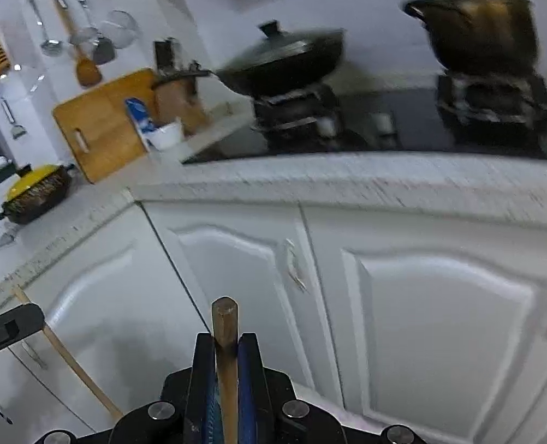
Which has the lower depth value, the spot at pixel 297,107 or the spot at pixel 192,323? Answer: I'd say the spot at pixel 297,107.
I'm trying to tell which is farther from the camera, the spot at pixel 473,152 or the spot at pixel 44,199. Answer: Farther: the spot at pixel 44,199
When you look at this photo, can you tell me which of the two, the spot at pixel 282,113 or the spot at pixel 135,75, is positioned farther away from the camera that took it? Answer: The spot at pixel 135,75.
